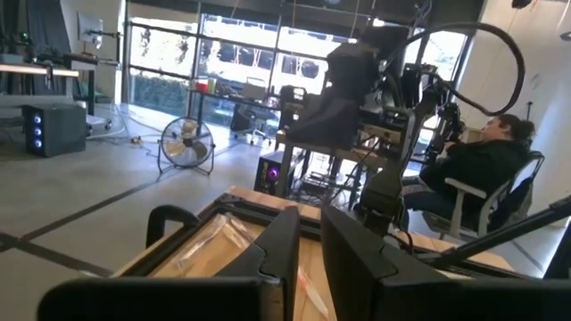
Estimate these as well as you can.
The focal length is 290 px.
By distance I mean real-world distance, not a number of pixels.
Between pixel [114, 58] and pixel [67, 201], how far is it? About 2.71 m
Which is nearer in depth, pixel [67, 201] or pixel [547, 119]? Pixel [67, 201]
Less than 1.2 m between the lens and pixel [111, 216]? No
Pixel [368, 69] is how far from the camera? About 0.32 m
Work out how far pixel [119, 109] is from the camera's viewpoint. About 4.72 m
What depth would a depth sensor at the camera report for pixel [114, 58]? About 4.12 m
